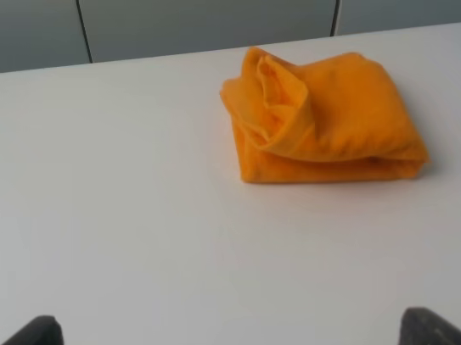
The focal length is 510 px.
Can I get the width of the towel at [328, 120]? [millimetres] Approximately 177mm.
